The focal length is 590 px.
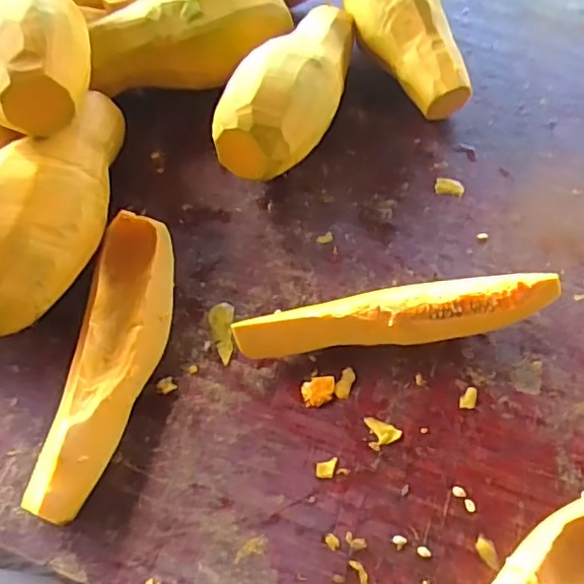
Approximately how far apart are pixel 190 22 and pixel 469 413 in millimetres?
547

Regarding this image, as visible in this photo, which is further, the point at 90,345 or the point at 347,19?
the point at 347,19

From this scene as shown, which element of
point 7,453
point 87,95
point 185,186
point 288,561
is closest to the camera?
point 288,561

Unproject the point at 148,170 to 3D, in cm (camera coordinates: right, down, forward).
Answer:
(-17.2, -14.6, 72.5)

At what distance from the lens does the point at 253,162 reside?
64.2 centimetres

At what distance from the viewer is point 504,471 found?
0.543 metres

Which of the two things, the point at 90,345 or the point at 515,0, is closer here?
the point at 90,345

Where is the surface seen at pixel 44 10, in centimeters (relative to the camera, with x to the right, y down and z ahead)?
(-23.5, -26.7, 57.4)

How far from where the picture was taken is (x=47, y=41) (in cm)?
57.3

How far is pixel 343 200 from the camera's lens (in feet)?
2.314

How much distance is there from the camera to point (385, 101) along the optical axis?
872 mm

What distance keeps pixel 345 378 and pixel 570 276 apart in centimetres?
27.7

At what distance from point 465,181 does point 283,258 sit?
246mm

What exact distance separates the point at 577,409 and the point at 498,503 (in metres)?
0.123

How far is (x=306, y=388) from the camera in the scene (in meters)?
0.592

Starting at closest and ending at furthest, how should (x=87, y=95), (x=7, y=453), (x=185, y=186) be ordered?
(x=7, y=453)
(x=87, y=95)
(x=185, y=186)

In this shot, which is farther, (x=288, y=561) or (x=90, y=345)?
(x=90, y=345)

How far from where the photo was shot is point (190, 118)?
757 mm

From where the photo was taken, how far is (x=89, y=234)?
2.012 feet

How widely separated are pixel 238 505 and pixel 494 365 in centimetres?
28.3

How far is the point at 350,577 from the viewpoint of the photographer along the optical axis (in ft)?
1.668

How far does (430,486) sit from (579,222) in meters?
0.357

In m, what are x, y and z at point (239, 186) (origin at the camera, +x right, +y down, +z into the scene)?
(-0.062, -0.128, 0.719)
